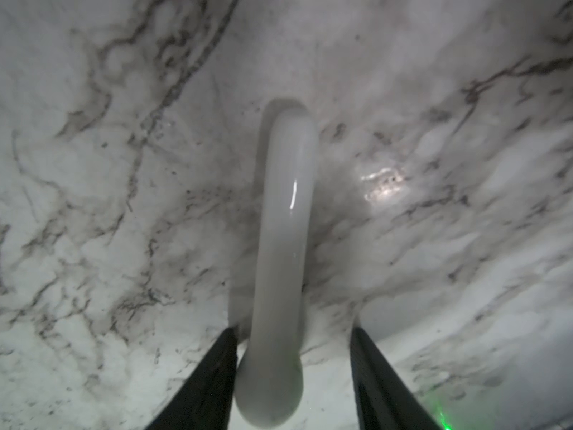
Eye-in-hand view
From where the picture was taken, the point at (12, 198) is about 8.1cm away.
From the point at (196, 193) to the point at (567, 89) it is 10.5cm.
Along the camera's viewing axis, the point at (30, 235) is 8.6cm out.
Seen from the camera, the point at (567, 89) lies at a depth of 5.9cm.
